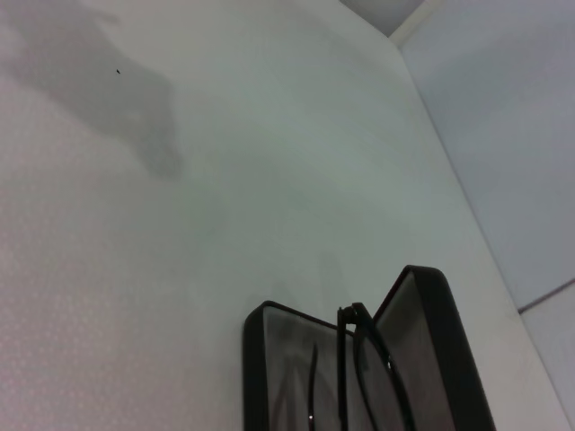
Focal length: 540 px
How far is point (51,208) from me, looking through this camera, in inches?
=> 9.1 inches
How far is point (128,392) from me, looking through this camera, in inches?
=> 8.1 inches
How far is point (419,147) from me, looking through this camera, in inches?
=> 22.3 inches
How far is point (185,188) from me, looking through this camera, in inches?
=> 11.5 inches
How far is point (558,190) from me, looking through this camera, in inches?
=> 19.0 inches
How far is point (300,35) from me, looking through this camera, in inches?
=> 20.6 inches
